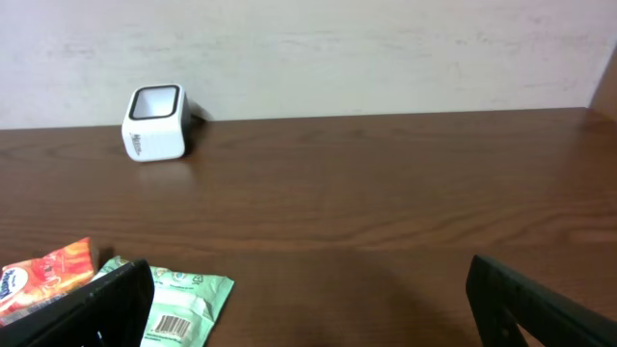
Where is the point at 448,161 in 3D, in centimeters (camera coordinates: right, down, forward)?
(21.0, -1.6, 45.9)

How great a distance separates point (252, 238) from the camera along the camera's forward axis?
1.113 feet

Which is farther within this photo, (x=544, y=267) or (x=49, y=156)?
(x=49, y=156)

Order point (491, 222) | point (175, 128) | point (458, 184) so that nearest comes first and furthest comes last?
point (491, 222), point (458, 184), point (175, 128)

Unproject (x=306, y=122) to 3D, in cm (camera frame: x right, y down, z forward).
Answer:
(0.1, -9.3, 59.1)

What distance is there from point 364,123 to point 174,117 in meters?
0.33

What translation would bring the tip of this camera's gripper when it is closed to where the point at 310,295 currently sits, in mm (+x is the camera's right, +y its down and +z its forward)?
(5, 74, 182)

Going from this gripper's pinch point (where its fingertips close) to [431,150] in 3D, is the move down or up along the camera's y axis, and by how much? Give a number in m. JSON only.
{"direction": "up", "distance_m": 0.068}

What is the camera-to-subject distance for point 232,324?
0.26 meters

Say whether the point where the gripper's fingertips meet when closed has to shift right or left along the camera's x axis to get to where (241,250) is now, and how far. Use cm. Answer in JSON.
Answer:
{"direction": "left", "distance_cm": 6.7}

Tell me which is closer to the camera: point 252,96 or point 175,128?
point 175,128

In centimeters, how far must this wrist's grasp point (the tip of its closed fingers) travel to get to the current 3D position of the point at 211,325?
19.1

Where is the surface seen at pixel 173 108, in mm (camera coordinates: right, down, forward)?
(-209, -100, 491)

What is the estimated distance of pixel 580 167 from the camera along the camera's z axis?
43.5 centimetres

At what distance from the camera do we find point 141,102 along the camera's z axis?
1.648 feet

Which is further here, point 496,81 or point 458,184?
point 496,81

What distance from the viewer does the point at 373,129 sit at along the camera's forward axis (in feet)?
1.83

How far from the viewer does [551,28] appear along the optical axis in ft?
1.76

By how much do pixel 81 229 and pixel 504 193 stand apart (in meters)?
0.52

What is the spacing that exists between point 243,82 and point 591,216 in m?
0.54

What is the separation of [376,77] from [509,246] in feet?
1.22

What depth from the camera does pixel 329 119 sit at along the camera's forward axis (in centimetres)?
60.5

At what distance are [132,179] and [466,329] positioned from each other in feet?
1.46

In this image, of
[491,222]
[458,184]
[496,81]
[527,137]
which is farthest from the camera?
[496,81]

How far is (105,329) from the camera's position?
2.87 inches

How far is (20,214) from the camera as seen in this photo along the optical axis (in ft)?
1.28

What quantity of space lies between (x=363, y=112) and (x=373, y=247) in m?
0.35
